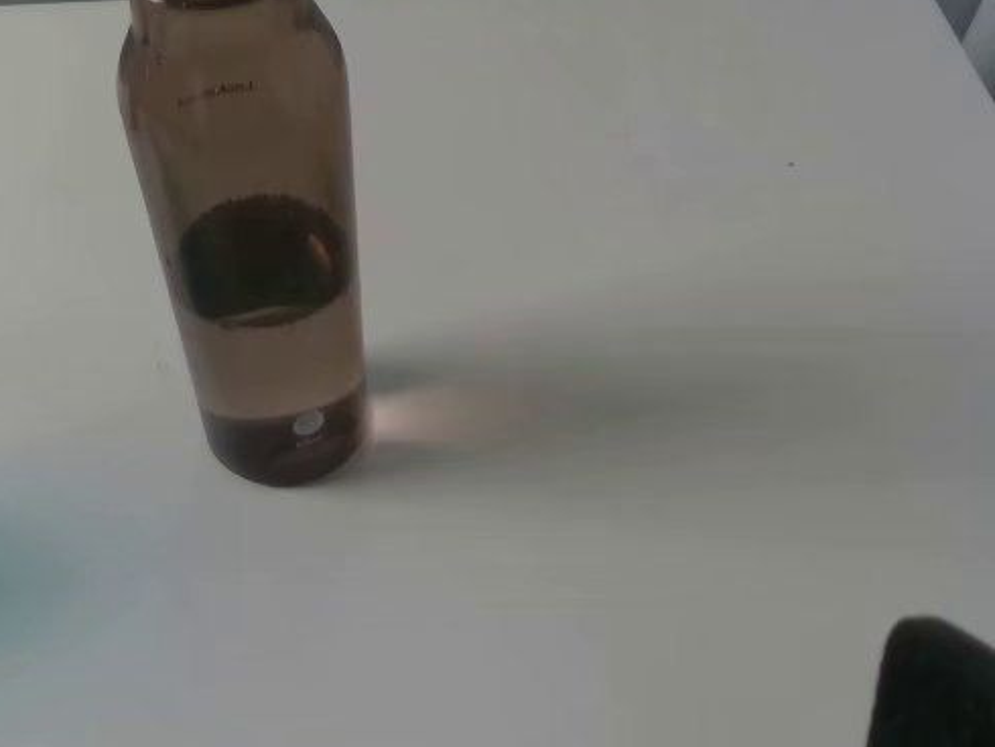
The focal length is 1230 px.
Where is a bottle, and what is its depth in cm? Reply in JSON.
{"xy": [234, 92], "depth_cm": 31.8}
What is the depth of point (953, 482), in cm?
44.2
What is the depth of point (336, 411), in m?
0.431
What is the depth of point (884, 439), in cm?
45.5
